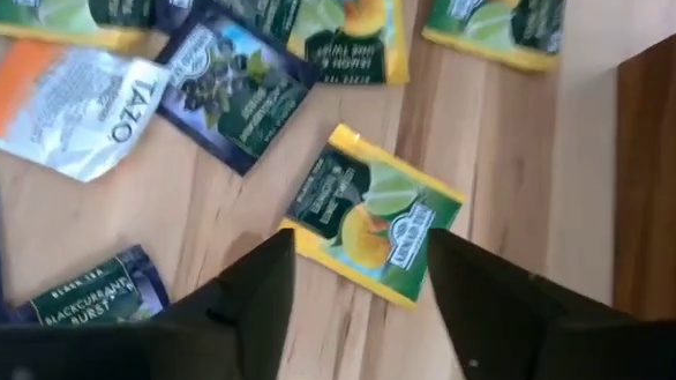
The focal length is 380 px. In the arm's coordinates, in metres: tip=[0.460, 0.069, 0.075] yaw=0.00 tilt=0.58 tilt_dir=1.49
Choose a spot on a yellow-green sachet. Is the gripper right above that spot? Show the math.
Yellow-green sachet: pixel (372, 215)
Going straight down, the gripper lands at: (344, 250)
Error right in the picture ≈ 0.013 m
Error up in the picture ≈ 0.018 m
Picture right, in the arm's axes = (cos(yaw), sin(yaw)) = (cos(0.00), sin(0.00)) = (1.000, 0.000)
Picture up, in the arm's axes = (-sin(yaw), cos(yaw)) = (0.000, 1.000)
Move = error right * picture right + error up * picture up = 0.013 * (1.000, 0.000) + 0.018 * (0.000, 1.000) = (0.013, 0.018) m
New position = tip + move = (0.460, 0.069) + (0.013, 0.018) = (0.473, 0.087) m
Distance to move = sqrt(0.013^2 + 0.018^2) = 0.022 m
Lined up (within 0.02 m)? 0.022 >= 0.02, so no
